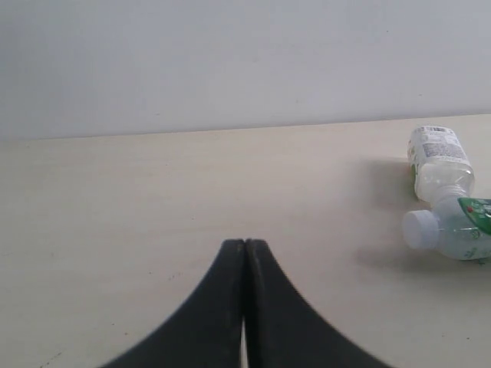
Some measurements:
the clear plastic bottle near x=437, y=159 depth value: 0.473 m
